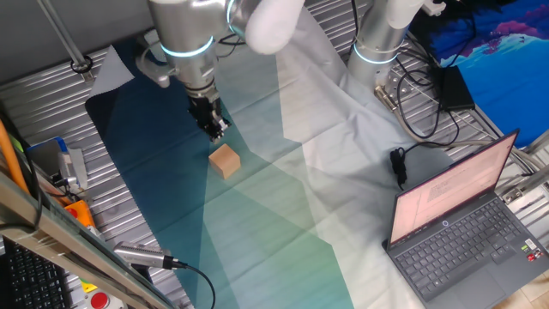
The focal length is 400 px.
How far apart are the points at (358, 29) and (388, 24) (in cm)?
10.4
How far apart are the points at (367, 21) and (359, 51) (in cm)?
9.6
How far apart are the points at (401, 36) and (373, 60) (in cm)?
9.4
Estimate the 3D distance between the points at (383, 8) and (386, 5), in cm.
1.9
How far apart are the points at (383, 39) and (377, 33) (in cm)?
2.6
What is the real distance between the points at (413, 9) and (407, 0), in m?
0.057
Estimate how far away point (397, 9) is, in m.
0.905
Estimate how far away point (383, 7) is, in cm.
92.4
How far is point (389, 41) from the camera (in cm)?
101.3
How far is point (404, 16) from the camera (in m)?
0.941
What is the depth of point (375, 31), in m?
0.994
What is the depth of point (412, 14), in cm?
95.3
